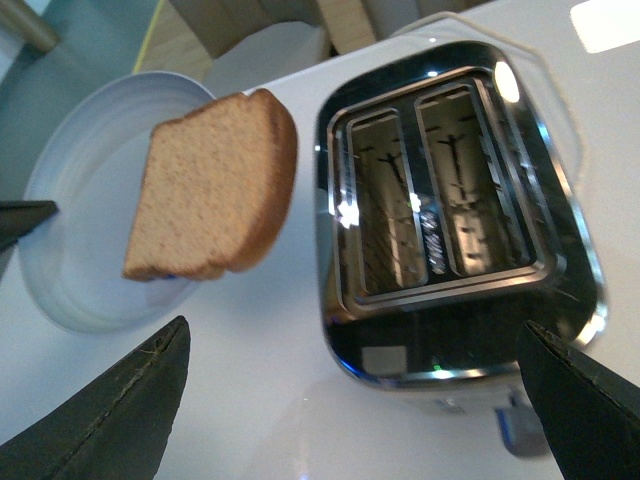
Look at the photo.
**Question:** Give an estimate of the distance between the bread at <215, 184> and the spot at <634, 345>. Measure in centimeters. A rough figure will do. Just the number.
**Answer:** 36

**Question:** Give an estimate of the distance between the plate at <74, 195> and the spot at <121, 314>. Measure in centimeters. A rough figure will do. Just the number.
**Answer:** 13

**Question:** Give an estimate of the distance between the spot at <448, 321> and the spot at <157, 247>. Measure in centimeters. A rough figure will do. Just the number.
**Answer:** 18

